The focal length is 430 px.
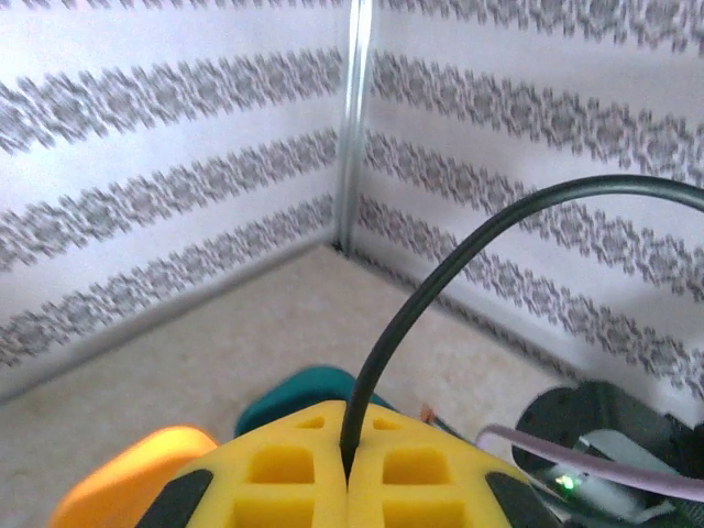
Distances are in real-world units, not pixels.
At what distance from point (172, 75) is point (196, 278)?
0.316 meters

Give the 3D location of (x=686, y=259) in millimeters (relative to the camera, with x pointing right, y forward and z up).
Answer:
(425, 531, 11)

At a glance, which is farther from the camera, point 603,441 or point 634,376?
point 634,376

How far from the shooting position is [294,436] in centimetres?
7.5

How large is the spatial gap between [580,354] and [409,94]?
50.2 cm

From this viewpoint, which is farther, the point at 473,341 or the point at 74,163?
the point at 473,341

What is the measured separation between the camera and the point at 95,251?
574 millimetres

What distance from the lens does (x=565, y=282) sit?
653mm

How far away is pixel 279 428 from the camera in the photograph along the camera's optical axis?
0.256ft

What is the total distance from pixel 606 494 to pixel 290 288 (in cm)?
60.8

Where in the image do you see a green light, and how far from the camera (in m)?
[567,482], 0.232 m

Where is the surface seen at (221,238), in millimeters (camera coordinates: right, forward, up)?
(-206, 724, 49)

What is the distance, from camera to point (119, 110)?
20.54 inches

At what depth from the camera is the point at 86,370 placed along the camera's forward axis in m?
0.602

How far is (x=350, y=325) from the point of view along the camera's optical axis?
71.4cm

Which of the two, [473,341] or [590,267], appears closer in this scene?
[590,267]

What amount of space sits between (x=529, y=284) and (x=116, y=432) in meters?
0.629

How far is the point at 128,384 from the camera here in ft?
1.928
